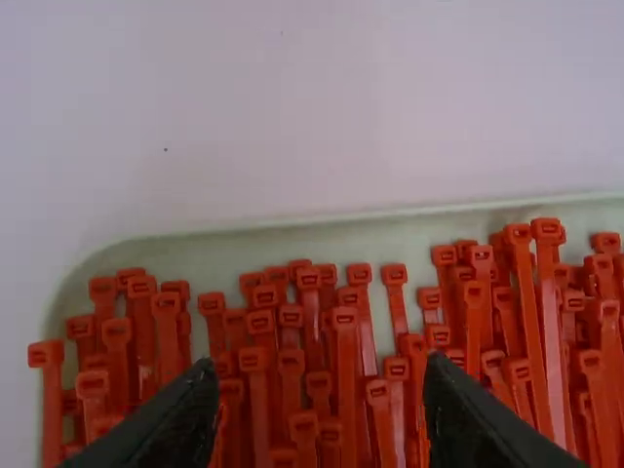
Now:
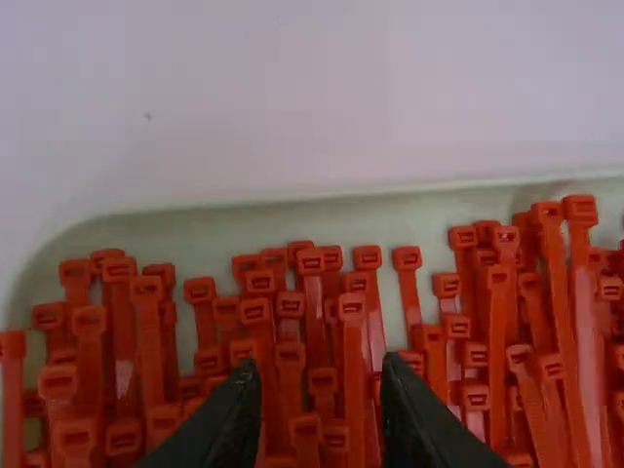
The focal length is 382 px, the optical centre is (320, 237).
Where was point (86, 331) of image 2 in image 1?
[113, 340]
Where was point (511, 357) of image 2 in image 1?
[486, 362]
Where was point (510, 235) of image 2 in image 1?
[486, 253]
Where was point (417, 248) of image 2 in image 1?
[403, 265]
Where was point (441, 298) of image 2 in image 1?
[424, 310]
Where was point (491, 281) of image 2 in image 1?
[468, 294]
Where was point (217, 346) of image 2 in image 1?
[227, 353]
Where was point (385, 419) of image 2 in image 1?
on the gripper
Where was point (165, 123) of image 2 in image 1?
[179, 155]
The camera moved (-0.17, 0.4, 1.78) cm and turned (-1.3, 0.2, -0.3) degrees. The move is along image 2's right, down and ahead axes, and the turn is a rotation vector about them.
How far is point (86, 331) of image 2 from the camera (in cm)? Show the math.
In image 1: (113, 340)
Lens distortion: small
Corrected for the turn = (113, 340) rotated by (1.3, -0.2, 0.3) degrees = (112, 330)
Parallax in x = 112 - 86 = 26 px
Pixels from centre = 112 - 320 = -208 px
Depth = (focal length × move right - pixels from centre × move ahead) / parallax = (382 × (-0.17) - (-208) × 1.78) / 26 = (-64.94 - (-370.24)) / 26 = 305.3 / 26 = 11.7 cm
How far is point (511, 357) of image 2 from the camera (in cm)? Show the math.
In image 1: (486, 362)
Lens distortion: small
Corrected for the turn = (486, 362) rotated by (1.3, -0.2, 0.3) degrees = (483, 353)
Parallax in x = 483 - 511 = -28 px
Pixels from centre = 483 - 320 = 163 px
Depth = (focal length × move right - pixels from centre × move ahead) / parallax = (382 × (-0.17) - 163 × 1.78) / (-28) = (-64.94 - 290.14) / (-28) = -355.08 / (-28) = 12.7 cm
